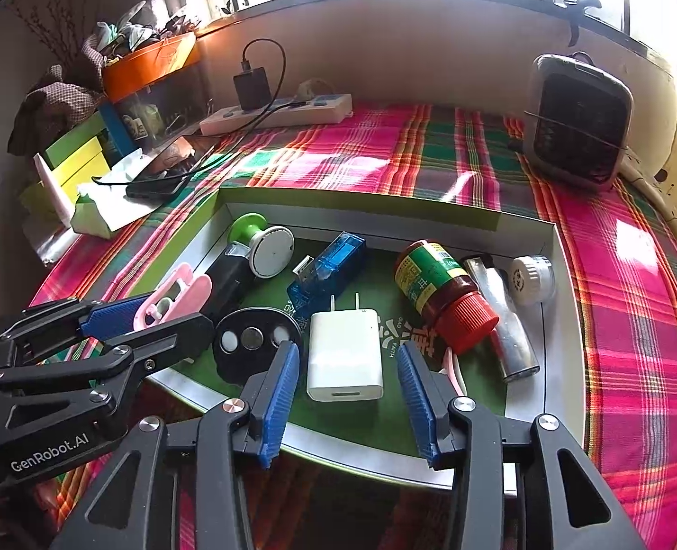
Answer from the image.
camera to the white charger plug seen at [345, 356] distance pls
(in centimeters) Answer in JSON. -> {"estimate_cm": 12.4}
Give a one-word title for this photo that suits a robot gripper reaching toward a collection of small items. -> Sorting
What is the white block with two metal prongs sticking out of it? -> It is a plug-in power adapter, the kind used as a charger.
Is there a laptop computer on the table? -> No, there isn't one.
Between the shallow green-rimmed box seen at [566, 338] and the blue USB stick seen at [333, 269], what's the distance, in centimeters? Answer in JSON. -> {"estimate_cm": 12.8}
